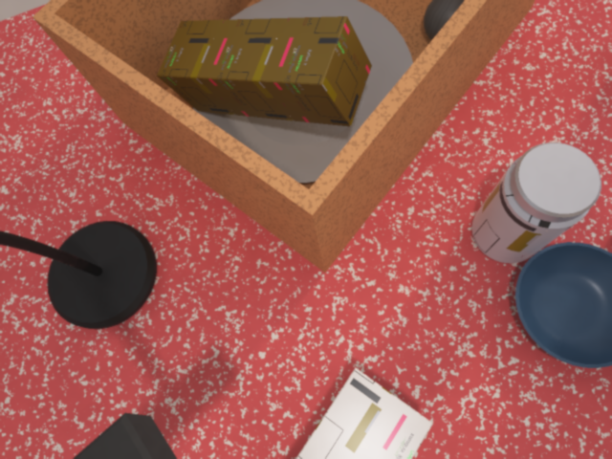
For the box at pixel column 270, row 68 and the jar at pixel column 536, row 202, which is farther from the camera? -> Between the box at pixel column 270, row 68 and the jar at pixel column 536, row 202, the object deeper in the scene is the box.
Looking at this photo, what's the depth of pixel column 523, row 2? -> Relative to the camera, pixel column 523, row 2 sits at a depth of 19.5 in.
Estimate depth: the bowl at pixel column 569, row 302. -> The bowl at pixel column 569, row 302 appears at a camera distance of 17.6 in.
Identify whichever of pixel column 124, row 271 and pixel column 365, row 451 lies farther from the camera. -> Of pixel column 124, row 271 and pixel column 365, row 451, the one sitting further away is pixel column 124, row 271.
need distance pixel column 576, row 247 to the bowl at pixel column 569, row 302 -> The distance separating pixel column 576, row 247 and the bowl at pixel column 569, row 302 is roughly 2.1 in.
